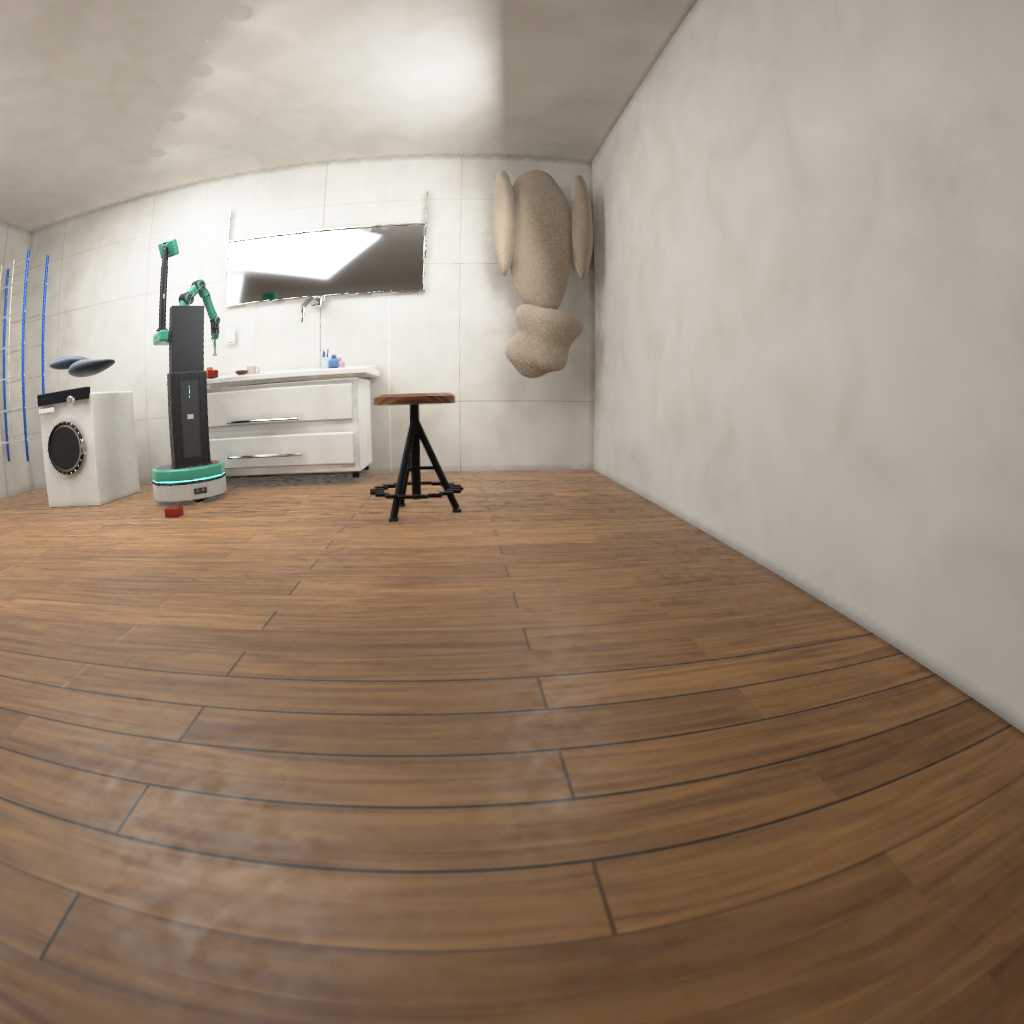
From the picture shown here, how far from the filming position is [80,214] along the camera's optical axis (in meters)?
3.535

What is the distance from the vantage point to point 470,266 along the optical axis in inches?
164.01

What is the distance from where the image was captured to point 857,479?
1.376 meters

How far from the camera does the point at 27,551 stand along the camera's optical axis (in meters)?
1.980

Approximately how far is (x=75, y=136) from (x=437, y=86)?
276.1cm

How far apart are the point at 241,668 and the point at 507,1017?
102.9 centimetres

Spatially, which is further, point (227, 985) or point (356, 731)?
point (356, 731)

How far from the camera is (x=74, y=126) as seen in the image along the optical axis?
2.108 metres

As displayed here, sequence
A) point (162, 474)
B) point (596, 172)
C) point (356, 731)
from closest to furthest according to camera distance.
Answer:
point (356, 731) < point (162, 474) < point (596, 172)

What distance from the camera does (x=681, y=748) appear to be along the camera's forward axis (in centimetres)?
89.7

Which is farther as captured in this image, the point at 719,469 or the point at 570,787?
the point at 719,469

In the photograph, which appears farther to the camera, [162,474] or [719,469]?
[162,474]

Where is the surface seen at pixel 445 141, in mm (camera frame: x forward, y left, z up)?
(3632, 551, 3071)

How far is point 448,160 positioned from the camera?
3926mm

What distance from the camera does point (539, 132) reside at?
11.465 feet

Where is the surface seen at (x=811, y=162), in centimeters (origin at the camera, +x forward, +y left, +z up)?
(134.1, -103.0, 120.2)

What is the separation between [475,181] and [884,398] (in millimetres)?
4011

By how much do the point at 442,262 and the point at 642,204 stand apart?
1845 mm

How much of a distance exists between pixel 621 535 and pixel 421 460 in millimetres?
2483

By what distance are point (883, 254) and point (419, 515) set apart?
244.0 cm

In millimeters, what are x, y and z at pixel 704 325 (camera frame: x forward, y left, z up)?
(2356, -936, 907)

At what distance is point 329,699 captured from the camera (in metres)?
1.063

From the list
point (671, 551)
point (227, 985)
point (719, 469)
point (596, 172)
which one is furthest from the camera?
point (596, 172)
